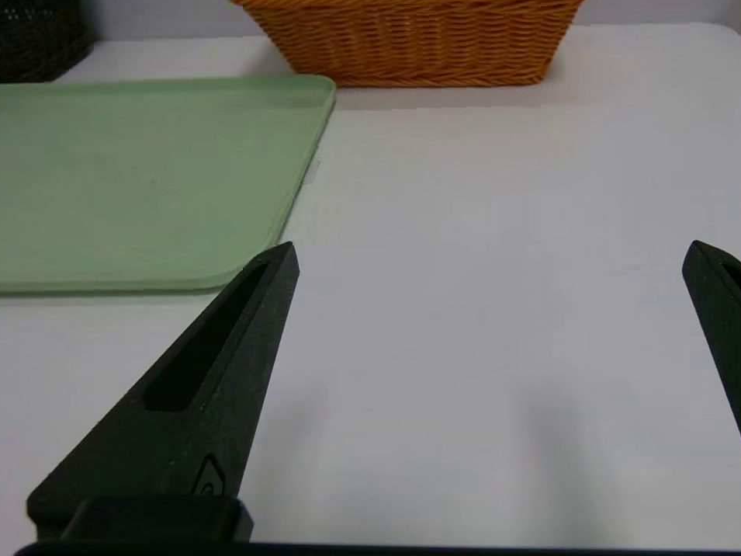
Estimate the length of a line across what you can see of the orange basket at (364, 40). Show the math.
Real span: about 23.5 cm
Edges: (274, 41), (559, 41)
Span in the image = 559 - 274 = 285 px
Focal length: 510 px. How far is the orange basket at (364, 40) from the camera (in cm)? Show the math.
Depth = focal length * real span / span in the image = 510 * 23.5 / 285 = 42.1 cm
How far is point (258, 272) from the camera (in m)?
0.105
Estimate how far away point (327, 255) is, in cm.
28.6
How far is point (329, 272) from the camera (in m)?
0.276
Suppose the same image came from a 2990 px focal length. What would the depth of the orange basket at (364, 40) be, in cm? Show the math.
Depth = focal length * real span / span in the image = 2990 * 23.5 / 285 = 246.5 cm
